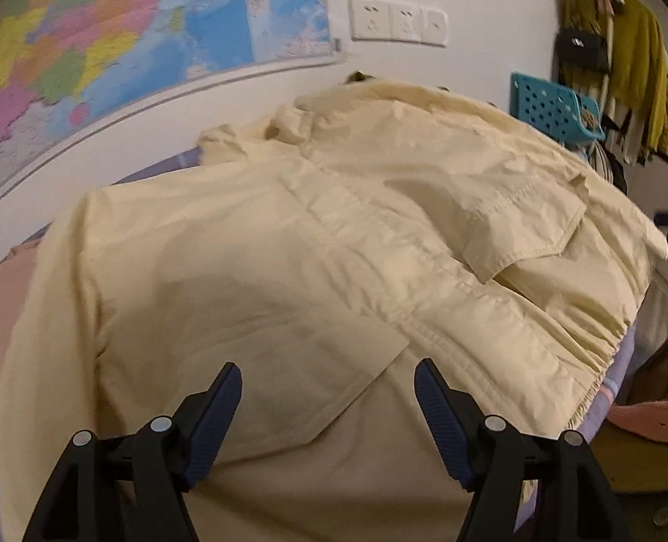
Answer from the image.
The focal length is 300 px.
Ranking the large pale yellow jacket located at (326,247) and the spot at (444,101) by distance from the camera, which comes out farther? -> That's the spot at (444,101).
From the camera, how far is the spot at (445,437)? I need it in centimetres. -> 7.5 cm from the camera.
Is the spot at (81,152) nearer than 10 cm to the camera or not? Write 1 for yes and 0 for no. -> 0
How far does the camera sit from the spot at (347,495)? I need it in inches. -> Roughly 4.2 in from the viewpoint.
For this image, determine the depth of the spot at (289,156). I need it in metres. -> Maybe 0.343 m.
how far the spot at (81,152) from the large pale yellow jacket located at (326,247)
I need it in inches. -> Best guess: 13.5 in.
